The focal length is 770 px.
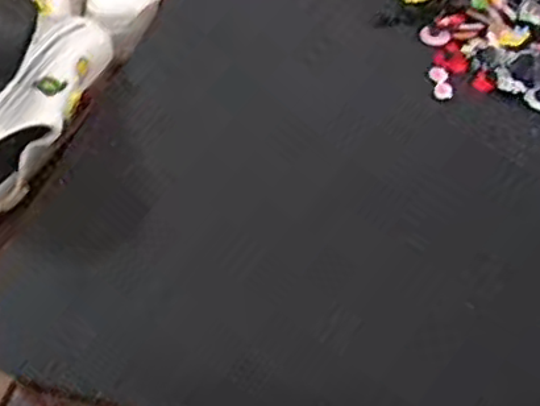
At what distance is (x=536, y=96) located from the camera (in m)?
0.611

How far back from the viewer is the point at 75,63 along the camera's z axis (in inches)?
26.80

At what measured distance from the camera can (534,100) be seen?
0.611 meters

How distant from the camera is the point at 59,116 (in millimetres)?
658

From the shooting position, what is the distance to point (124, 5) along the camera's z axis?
809mm

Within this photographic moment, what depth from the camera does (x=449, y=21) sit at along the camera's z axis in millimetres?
684

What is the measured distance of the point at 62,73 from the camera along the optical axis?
667mm

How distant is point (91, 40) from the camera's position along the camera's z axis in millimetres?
699

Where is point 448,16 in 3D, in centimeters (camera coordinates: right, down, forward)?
(16.0, -16.7, 68.9)

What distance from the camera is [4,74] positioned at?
1.960ft
